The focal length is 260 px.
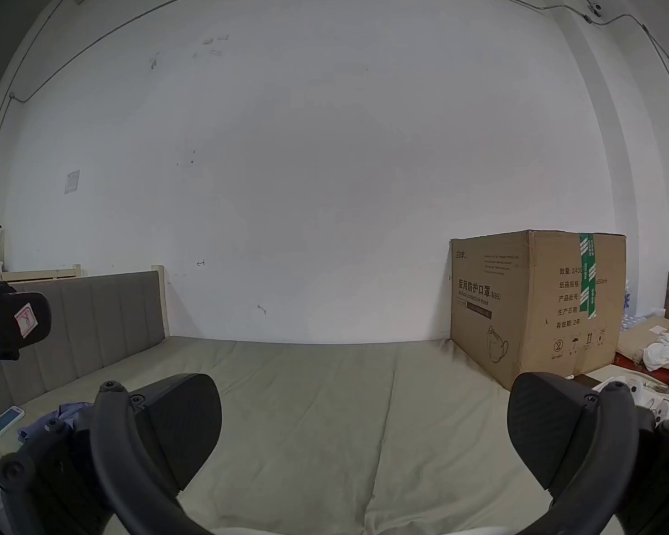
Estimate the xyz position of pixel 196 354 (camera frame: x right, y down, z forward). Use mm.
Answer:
(-610, 383, 1008)

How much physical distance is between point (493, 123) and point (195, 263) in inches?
70.81

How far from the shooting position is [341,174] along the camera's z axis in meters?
1.189

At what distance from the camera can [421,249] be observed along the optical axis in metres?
1.191

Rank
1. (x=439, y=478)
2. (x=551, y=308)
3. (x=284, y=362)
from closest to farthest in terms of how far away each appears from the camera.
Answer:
(x=439, y=478), (x=551, y=308), (x=284, y=362)

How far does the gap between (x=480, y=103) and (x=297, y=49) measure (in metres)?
1.123

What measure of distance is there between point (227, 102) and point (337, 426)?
61.84 inches

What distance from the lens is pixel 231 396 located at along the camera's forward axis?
703 millimetres

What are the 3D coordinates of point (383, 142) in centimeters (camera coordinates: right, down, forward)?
(23.2, -61.8, 117.0)

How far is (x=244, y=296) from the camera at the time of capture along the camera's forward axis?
1.237 meters

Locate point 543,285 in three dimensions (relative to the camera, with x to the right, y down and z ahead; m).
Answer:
(0.585, 0.058, 0.570)

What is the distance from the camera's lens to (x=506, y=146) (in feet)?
3.685

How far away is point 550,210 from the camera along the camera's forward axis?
3.691ft

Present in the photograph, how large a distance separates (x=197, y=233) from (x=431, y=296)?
1.230m

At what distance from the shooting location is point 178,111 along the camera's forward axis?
1205 millimetres

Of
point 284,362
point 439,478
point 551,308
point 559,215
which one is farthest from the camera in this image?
point 559,215

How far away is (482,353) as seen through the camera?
2.740 ft

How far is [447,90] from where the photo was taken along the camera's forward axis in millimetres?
1125

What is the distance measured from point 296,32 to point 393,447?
78.41 inches

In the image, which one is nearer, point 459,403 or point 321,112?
point 459,403

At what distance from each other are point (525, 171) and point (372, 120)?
91.9 cm

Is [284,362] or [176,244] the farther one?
[176,244]

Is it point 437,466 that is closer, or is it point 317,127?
point 437,466
